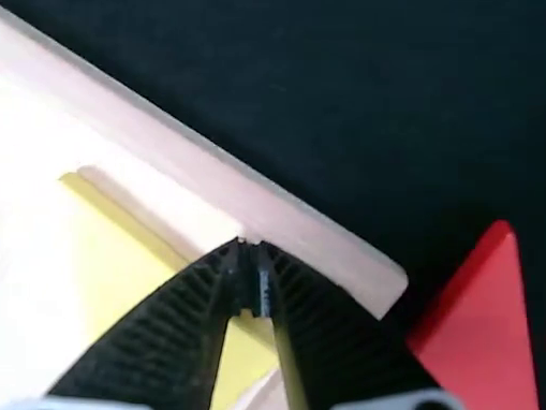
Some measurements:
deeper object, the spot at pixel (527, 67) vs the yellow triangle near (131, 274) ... the yellow triangle near (131, 274)
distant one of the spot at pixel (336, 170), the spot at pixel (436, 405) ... the spot at pixel (336, 170)
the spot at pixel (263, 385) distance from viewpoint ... 13.5 cm
